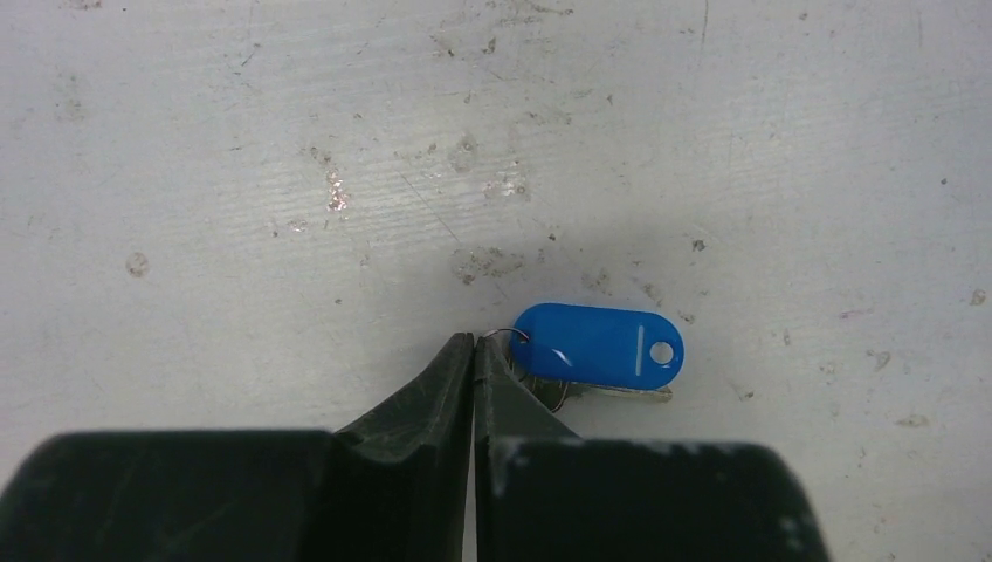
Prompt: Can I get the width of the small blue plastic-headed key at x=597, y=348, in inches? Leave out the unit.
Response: 0.9

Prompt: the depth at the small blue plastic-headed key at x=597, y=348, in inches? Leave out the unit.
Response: 5.7

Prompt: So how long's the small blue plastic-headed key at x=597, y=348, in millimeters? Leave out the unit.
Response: 52

